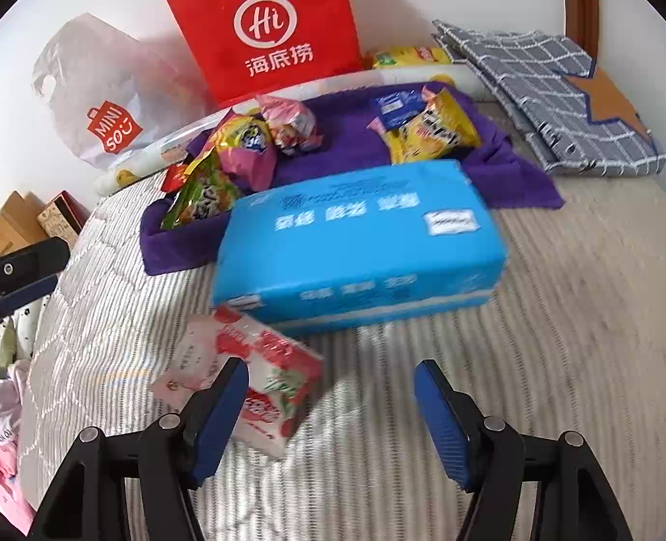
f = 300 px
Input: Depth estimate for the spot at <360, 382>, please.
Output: ~6.3 in.
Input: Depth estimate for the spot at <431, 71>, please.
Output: ~12.2 in.
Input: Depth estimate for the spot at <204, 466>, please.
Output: ~2.3 in.
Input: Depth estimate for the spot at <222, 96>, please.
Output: ~14.8 in.
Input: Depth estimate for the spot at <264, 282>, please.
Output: ~5.7 in.
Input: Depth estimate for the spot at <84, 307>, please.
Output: ~10.4 in.
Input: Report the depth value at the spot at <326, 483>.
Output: ~5.1 in.
